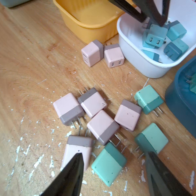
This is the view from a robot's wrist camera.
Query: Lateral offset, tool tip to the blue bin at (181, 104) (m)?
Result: Right 0.115 meters
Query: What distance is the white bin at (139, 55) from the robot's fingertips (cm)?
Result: 19.0 centimeters
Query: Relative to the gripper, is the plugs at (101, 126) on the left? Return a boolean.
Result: True
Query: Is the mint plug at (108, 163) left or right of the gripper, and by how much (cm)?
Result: Left 1.0 centimeters
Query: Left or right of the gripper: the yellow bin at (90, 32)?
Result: Left
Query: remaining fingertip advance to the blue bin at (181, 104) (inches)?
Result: 4.0 inches
